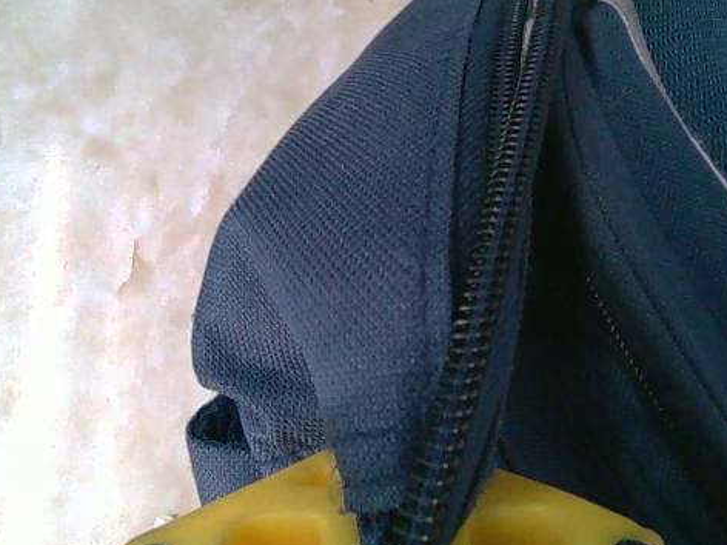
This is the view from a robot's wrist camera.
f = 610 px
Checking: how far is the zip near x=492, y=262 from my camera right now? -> 7.2 cm.
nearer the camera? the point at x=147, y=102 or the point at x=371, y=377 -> The point at x=371, y=377.
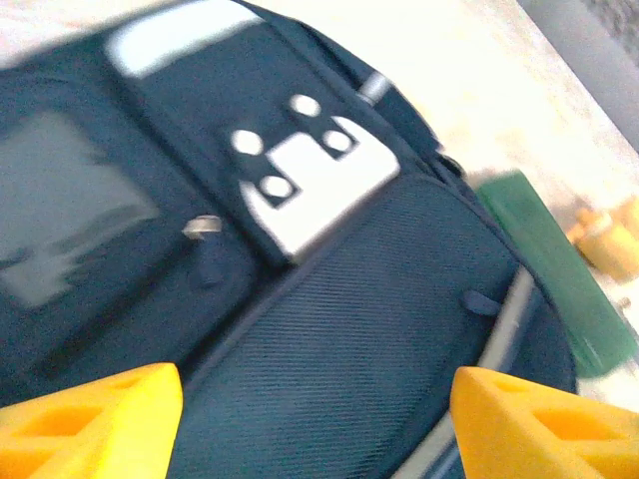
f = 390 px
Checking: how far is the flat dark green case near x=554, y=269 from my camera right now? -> 35.6 cm.
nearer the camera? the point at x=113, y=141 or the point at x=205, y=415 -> The point at x=205, y=415.
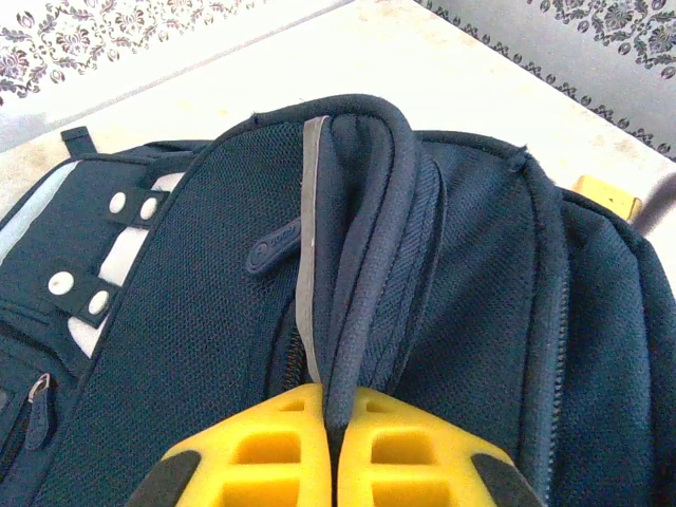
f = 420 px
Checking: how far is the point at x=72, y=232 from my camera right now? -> 27.5 cm.
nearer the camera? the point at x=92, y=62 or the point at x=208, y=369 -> The point at x=208, y=369.
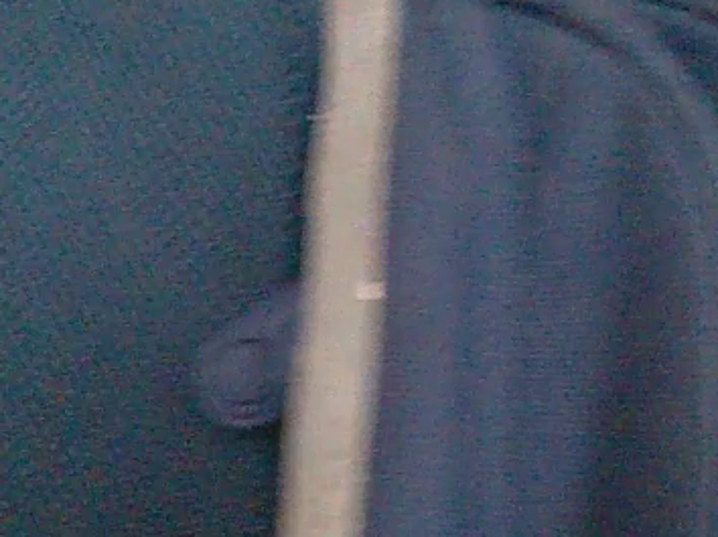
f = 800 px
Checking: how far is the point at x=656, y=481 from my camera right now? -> 8.0 cm.
